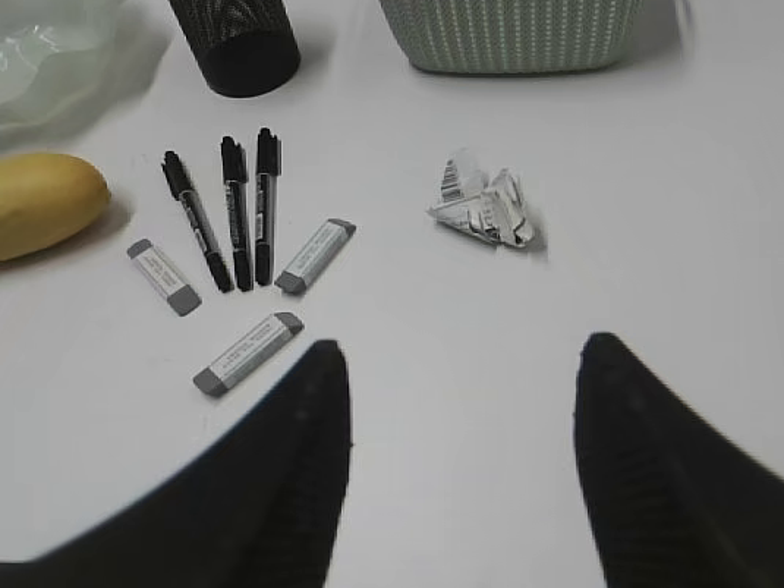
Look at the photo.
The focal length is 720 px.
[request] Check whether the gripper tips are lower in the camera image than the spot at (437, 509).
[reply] no
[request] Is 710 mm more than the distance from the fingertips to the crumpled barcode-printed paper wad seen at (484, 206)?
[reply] yes
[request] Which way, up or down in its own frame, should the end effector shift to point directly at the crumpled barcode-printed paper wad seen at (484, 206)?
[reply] down
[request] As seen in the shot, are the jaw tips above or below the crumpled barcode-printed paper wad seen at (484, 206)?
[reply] below
